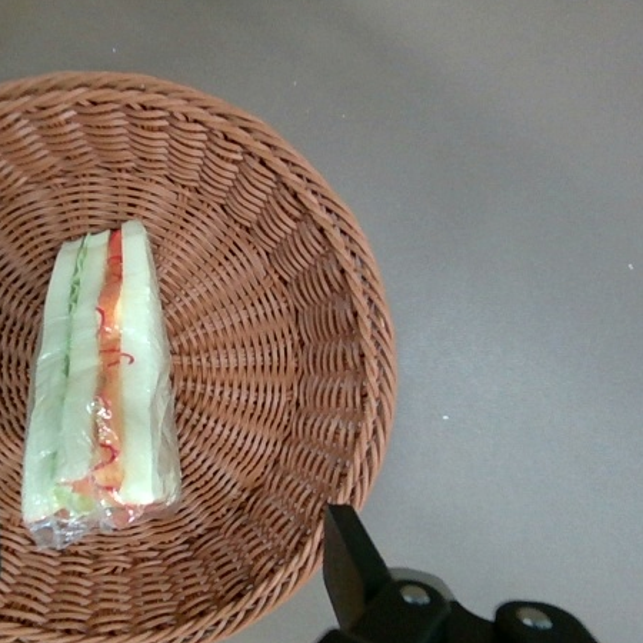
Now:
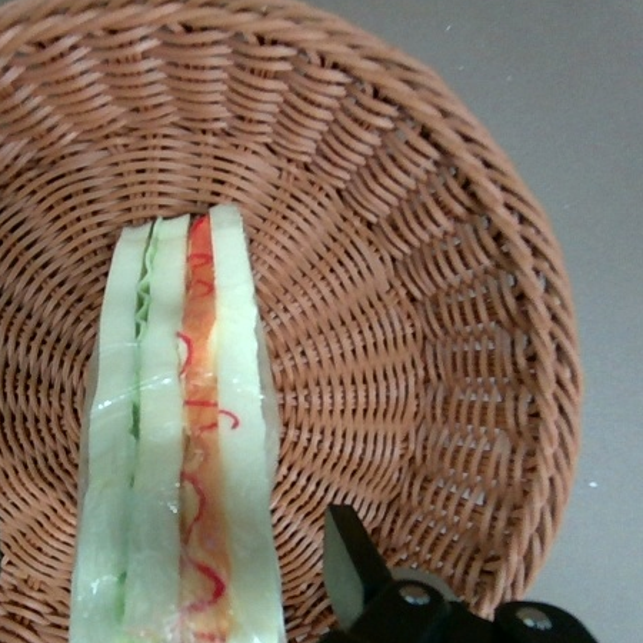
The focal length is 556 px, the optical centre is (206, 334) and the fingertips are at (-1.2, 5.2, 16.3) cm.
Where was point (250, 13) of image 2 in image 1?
[133, 90]
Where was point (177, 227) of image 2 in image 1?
[100, 239]
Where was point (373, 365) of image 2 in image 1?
[258, 332]
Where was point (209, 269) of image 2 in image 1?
[119, 265]
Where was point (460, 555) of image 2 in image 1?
[327, 467]
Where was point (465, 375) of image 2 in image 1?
[322, 334]
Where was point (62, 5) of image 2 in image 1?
[6, 93]
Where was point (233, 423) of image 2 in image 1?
[130, 360]
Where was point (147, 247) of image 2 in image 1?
[79, 254]
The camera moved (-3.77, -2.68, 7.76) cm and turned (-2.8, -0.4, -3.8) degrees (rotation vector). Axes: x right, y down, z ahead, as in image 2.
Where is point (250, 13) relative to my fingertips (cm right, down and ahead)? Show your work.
In image 1: (133, 90)
Lens distortion: small
Corrected for the turn = (133, 90) rotated by (2.8, 0.4, 3.8) degrees = (153, 53)
Disparity in x = 153 − 250 = -97 px
Pixels from centre = 153 − 206 = -53 px
Depth = (focal length × move right − pixels from centre × move ahead) ÷ disparity = (556 × (-3.77) − (-53) × 7.76) ÷ (-97) = (-2096.12 − (-411.28)) ÷ (-97) = -1684.84 ÷ (-97) = 17.4 cm
Right of the camera = (x − centre x) × depth ÷ focal length = (250 − 206) × 17.4 ÷ 556 = 1.4 cm
Down from the camera = (y − centre y) × depth ÷ focal length = (13 − 334) × 17.4 ÷ 556 = -10.0 cm
Offset = (right, down, depth) − fingertips = (1.4, -10.0, 17.4) − (-1.2, 5.2, 16.3) = (2.6, -15.2, 1.1) cm
Is that point where the fingertips would close? no
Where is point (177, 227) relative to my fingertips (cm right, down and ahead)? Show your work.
In image 1: (100, 239)
Lens distortion: small
Corrected for the turn = (100, 239) rotated by (2.8, 0.4, 3.8) degrees = (110, 204)
Disparity in x = 110 − 177 = -67 px
Pixels from centre = 110 − 206 = -96 px
Depth = (focal length × move right − pixels from centre × move ahead) ÷ disparity = (556 × (-3.77) − (-96) × 7.76) ÷ (-67) = (-2096.12 − (-744.96)) ÷ (-67) = -1351.16 ÷ (-67) = 20.2 cm
Right of the camera = (x − centre x) × depth ÷ focal length = (177 − 206) × 20.2 ÷ 556 = -1.1 cm
Down from the camera = (y − centre y) × depth ÷ focal length = (227 − 334) × 20.2 ÷ 556 = -3.9 cm
Offset = (right, down, depth) − fingertips = (-1.1, -3.9, 20.2) − (-1.2, 5.2, 16.3) = (0.1, -9.1, 3.9) cm
Is that point where the fingertips would close? no
